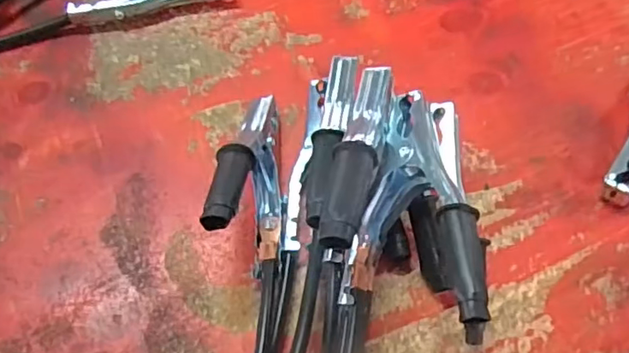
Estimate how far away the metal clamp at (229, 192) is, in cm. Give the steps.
Edge pixels: (272, 96), (254, 274)
True span ~ 11.7 cm
Span in pixels = sqrt((272 - 254)**2 + (274 - 96)**2) = 179 px
Focal length ~ 560 px
Depth = focal length * true span / span in pixels = 560 * 11.7 / 179 = 36.6 cm
